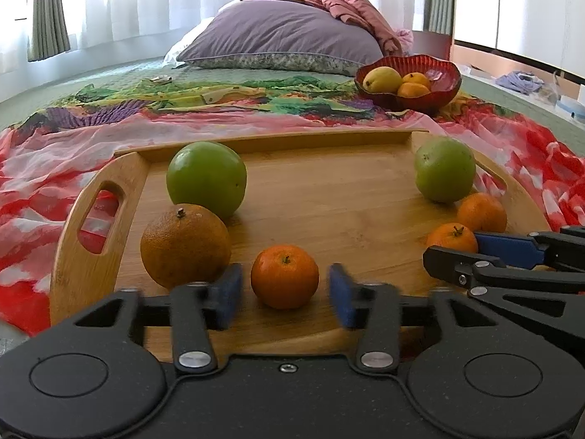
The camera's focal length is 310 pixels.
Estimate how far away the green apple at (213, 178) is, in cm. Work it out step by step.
Real size ≈ 5.6 cm
Edges: (169, 164), (245, 189)
Size in pixels = √((245 - 169)² + (189 - 164)²) = 80 px
Distance from the camera = focal length · real size / size in pixels = 310 · 5.6 / 80 = 21.7 cm
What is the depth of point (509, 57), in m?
1.035
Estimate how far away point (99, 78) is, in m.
0.993
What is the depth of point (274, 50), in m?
0.856
